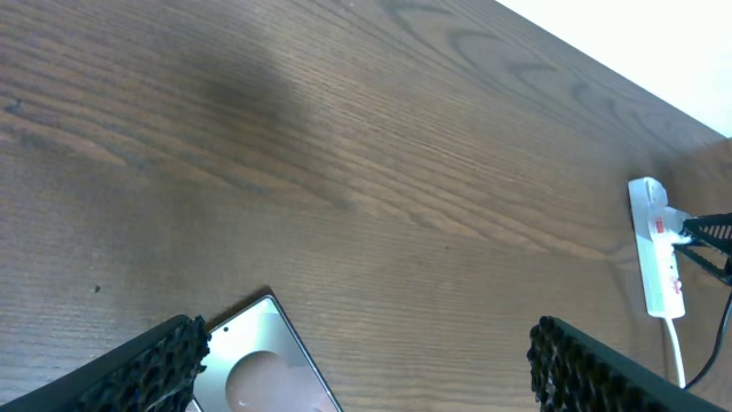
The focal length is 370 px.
depth to the phone @ x=269, y=372: 0.275 m
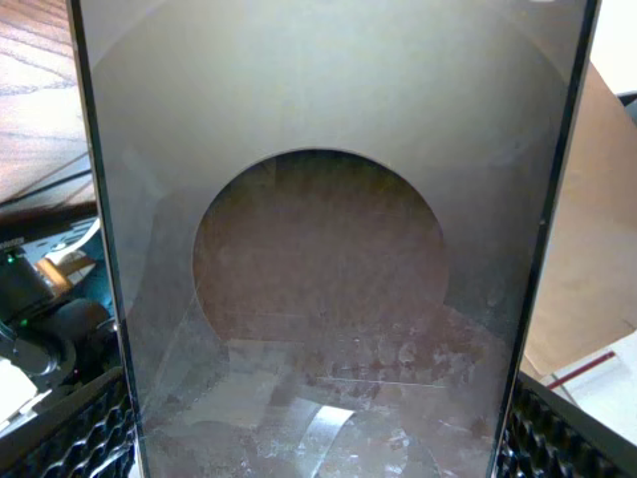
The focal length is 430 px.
depth to point x=134, y=221: 0.077 m
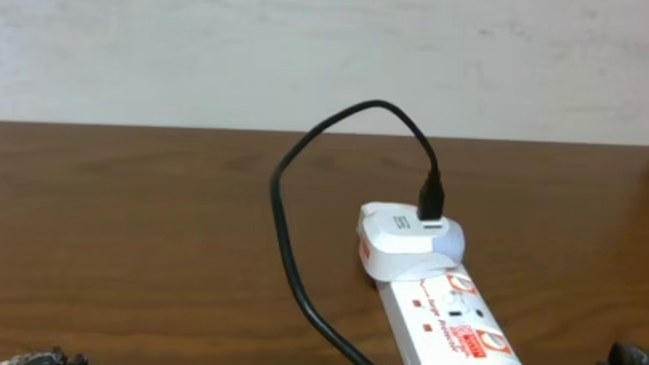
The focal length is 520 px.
depth to the socket @ x=460, y=343: 0.304 m
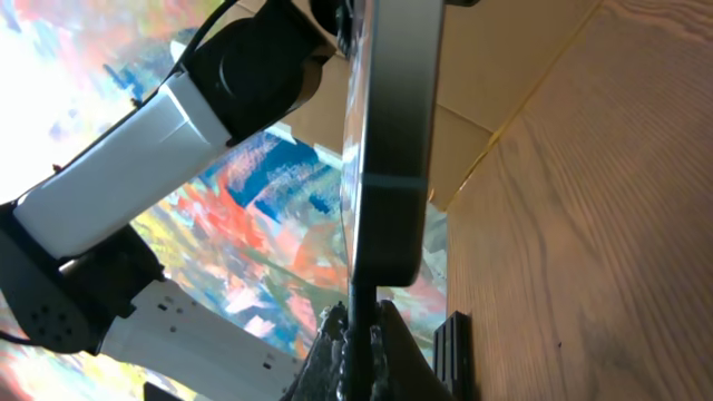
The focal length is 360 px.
depth to the charger @ x=359, y=303: 0.074 m
